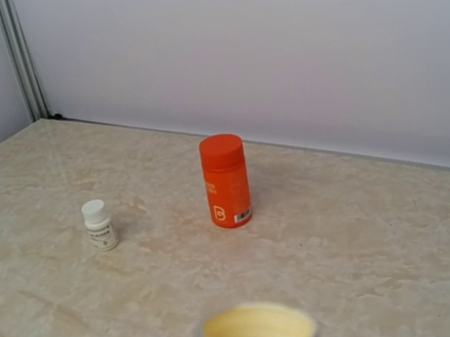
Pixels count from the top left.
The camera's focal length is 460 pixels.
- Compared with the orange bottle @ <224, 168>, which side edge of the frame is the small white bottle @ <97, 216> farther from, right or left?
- right
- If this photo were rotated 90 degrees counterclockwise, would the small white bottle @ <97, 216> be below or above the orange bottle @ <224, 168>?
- below
